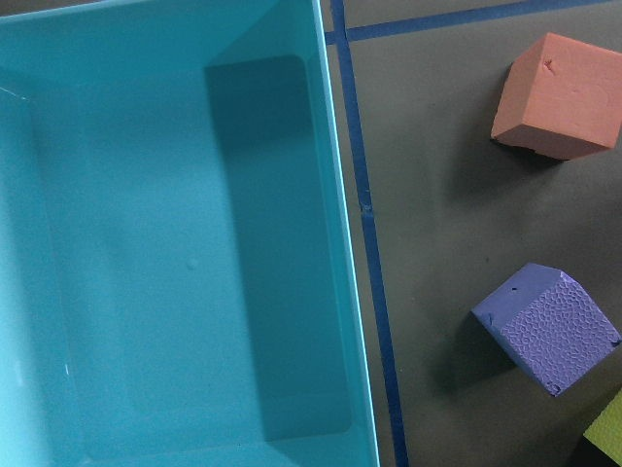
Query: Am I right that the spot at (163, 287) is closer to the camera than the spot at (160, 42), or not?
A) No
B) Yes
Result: A
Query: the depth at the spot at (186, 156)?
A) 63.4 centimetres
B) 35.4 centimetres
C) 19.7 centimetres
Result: B
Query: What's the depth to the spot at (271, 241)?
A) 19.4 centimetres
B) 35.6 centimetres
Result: B
